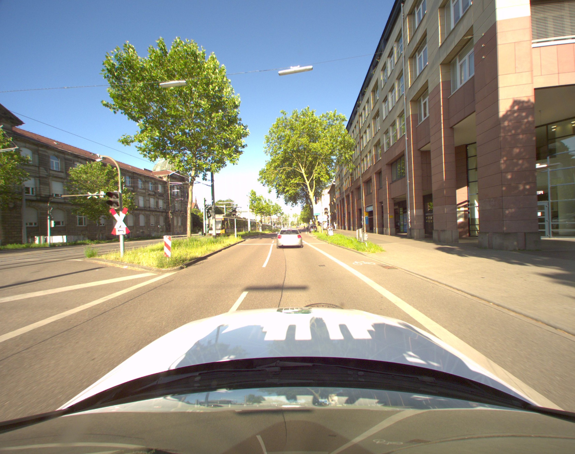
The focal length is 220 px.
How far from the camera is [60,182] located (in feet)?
117

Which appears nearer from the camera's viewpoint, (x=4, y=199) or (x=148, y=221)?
(x=4, y=199)

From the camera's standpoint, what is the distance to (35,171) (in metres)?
32.5

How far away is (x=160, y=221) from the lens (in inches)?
2343

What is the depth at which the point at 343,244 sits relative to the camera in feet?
48.2

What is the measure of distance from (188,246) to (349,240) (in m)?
10.5

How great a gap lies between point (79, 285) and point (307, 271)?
6.47 metres

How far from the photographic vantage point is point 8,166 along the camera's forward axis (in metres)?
21.5

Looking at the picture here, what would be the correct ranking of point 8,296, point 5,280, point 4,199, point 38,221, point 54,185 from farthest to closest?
1. point 54,185
2. point 38,221
3. point 4,199
4. point 5,280
5. point 8,296

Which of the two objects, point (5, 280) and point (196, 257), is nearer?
point (5, 280)

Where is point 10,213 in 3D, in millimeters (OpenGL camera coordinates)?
(-37430, 1581, -28673)

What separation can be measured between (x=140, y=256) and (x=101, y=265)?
1365 mm

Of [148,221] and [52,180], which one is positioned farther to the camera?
[148,221]

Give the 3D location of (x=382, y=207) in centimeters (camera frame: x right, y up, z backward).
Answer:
(1064, 216, -2527)

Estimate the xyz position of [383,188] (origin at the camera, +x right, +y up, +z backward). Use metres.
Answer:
(10.46, 4.19, -24.48)

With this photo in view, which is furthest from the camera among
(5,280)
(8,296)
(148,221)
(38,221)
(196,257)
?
(148,221)

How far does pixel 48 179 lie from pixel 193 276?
1785 inches

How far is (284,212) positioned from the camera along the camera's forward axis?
2754 inches

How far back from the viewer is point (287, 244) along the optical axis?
1377 cm

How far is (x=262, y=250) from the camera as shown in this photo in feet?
43.9

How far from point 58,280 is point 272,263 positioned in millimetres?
6634

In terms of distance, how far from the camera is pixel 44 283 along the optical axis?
6070mm

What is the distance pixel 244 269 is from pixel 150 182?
61.7 m
